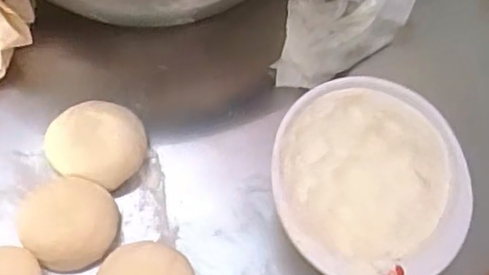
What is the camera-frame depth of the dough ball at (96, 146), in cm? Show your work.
Opposite edges: (43, 145), (148, 145)
Actual size across the line of sight ≈ 7.5 cm
Size in the image = 148 - 43 = 105 px
Focal length ≈ 610 px
Distance = focal length × actual size / size in the image = 610 × 7.5 / 105 = 43.6 cm
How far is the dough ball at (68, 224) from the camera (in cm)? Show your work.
Opposite edges: (16, 224), (120, 224)
Actual size across the line of sight ≈ 7.0 cm
Size in the image = 120 - 16 = 104 px
Distance = focal length × actual size / size in the image = 610 × 7.0 / 104 = 41.1 cm
